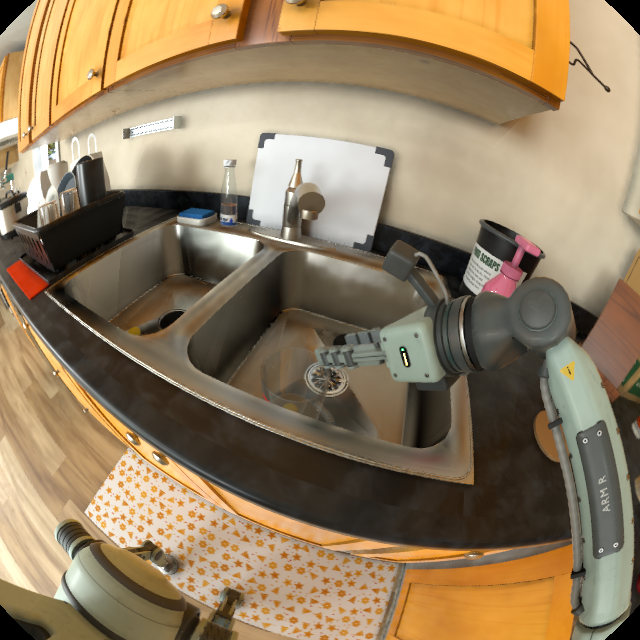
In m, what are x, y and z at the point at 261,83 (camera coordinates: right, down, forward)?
(-0.159, -0.641, 0.479)

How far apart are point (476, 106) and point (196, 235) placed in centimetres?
77.5

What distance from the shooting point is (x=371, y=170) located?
1.797 feet

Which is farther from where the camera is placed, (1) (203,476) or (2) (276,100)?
(2) (276,100)

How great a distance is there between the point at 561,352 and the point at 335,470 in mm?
218

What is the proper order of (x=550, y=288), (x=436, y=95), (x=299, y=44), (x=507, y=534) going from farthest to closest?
(x=436, y=95)
(x=299, y=44)
(x=507, y=534)
(x=550, y=288)

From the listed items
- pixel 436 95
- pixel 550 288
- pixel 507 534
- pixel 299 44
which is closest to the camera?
pixel 550 288

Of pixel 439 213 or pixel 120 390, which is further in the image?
pixel 439 213

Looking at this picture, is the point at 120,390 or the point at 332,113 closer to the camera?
the point at 120,390

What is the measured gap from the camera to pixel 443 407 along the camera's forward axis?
12.57 inches

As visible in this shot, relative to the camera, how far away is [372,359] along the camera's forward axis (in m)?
0.244

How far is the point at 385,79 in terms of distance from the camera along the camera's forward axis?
1.144ft

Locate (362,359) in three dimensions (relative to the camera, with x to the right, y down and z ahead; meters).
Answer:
(0.043, 0.040, 0.254)

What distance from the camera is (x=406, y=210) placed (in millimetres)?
597

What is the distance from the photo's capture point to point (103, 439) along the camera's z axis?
34.42 inches

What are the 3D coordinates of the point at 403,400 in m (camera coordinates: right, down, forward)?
(0.175, 0.168, 0.503)

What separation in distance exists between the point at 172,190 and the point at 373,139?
691 mm

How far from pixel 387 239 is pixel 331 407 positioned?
44.1 cm

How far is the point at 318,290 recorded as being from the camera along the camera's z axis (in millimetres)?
642

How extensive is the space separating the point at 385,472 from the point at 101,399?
0.342 meters

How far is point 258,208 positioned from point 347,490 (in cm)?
68.9

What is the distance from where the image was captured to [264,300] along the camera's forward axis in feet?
1.816

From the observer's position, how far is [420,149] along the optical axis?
1.620 ft
